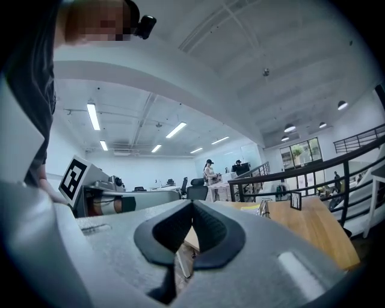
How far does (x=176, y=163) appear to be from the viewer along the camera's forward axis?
6134mm

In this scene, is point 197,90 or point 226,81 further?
point 226,81

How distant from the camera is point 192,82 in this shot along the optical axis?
3.518 ft

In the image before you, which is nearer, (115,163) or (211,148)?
(115,163)

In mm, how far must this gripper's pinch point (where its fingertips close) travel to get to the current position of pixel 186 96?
1207

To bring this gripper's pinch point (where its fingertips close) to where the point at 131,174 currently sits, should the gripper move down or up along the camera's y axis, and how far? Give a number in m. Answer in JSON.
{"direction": "down", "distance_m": 1.098}

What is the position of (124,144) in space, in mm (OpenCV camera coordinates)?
(-3896, -487, 4364)

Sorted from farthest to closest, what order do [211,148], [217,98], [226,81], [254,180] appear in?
1. [211,148]
2. [226,81]
3. [217,98]
4. [254,180]

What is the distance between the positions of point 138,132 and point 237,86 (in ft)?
14.422

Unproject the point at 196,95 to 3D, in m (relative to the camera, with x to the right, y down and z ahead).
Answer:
(0.037, -0.745, 1.047)

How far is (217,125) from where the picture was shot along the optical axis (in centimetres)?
476.0

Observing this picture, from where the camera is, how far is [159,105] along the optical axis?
2.756 m

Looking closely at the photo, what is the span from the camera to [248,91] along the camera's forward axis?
2.624m

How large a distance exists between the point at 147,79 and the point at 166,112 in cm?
269.2

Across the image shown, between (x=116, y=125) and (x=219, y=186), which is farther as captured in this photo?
(x=116, y=125)

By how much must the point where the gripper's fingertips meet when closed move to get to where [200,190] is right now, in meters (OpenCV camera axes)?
(0.134, 0.601, 1.447)

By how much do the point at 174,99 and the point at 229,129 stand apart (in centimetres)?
523.0

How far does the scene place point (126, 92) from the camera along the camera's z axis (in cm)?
177.0

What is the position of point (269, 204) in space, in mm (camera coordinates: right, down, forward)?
(756, 506, 670)

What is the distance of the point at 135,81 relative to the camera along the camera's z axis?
2.186ft

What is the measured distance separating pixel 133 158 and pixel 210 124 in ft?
15.776

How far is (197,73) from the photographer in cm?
126.7

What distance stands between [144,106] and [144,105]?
95 mm

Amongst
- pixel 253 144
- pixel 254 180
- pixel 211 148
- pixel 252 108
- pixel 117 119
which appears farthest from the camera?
pixel 211 148

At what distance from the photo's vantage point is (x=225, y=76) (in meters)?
2.017

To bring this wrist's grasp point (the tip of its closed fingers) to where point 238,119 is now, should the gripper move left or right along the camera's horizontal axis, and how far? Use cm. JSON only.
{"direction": "right", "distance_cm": 114.8}

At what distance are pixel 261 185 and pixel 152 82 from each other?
4.060 metres
